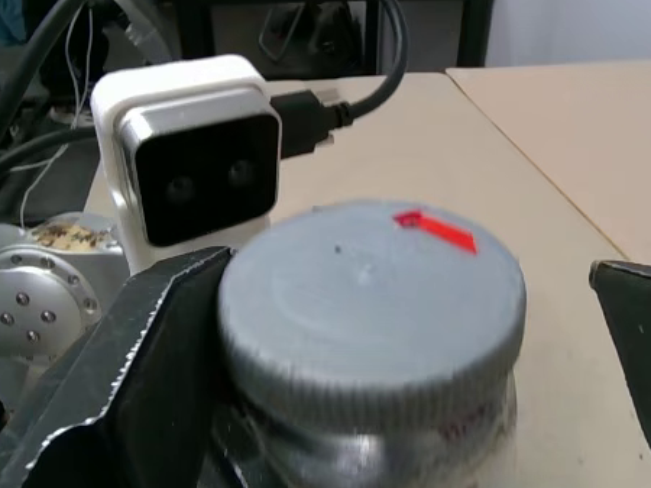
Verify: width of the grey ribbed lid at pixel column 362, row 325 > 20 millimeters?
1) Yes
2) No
1
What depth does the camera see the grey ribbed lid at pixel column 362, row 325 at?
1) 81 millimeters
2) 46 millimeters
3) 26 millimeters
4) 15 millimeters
1
